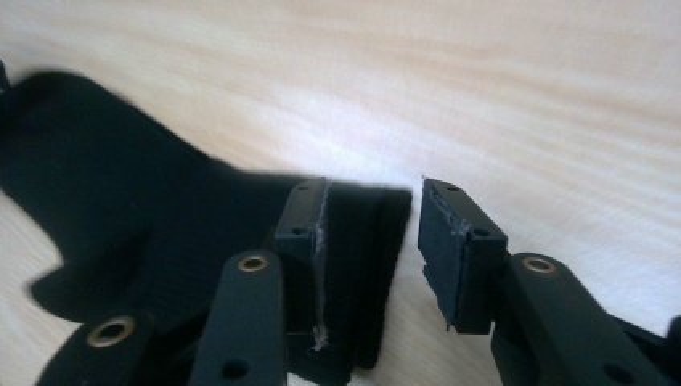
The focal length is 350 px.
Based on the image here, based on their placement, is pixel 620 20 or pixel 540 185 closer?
pixel 540 185

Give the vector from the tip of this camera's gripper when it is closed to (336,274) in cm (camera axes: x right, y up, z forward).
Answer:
(-1.0, -2.5, 2.2)

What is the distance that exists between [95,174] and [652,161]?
0.906 feet

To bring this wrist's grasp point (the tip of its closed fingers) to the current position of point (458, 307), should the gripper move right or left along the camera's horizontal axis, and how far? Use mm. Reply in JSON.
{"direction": "right", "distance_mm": 18}

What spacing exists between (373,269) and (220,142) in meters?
0.119

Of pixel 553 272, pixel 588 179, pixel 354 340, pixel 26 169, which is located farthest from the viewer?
pixel 26 169

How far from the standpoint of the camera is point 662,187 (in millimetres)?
137

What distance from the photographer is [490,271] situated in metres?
0.074

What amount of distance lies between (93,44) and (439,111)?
290mm

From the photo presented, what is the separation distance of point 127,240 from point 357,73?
153 mm

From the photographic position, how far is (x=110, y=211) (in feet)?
0.611

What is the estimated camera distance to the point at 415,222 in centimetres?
15.2

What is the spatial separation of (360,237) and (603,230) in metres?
0.094

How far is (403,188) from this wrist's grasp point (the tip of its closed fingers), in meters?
0.054

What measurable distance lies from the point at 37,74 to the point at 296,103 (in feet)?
0.658

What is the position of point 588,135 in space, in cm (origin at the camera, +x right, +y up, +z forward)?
(11.0, 2.5, 15.4)

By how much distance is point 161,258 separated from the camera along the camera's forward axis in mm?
167

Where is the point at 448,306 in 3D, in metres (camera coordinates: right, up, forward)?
(0.026, -0.027, 0.082)

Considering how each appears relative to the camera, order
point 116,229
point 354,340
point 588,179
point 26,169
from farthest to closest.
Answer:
point 26,169
point 116,229
point 588,179
point 354,340

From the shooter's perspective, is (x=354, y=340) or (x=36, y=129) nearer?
(x=354, y=340)

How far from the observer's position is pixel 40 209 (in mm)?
200

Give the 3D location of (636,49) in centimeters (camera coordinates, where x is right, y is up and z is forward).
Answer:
(14.6, 7.0, 17.0)

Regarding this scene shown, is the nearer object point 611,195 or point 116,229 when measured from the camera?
point 611,195

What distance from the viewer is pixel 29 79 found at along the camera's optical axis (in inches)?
9.76

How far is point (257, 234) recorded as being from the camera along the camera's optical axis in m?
0.162

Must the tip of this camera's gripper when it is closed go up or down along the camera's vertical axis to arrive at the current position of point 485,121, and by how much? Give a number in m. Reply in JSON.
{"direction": "up", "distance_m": 0.041}

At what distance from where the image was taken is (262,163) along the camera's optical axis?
0.187 metres
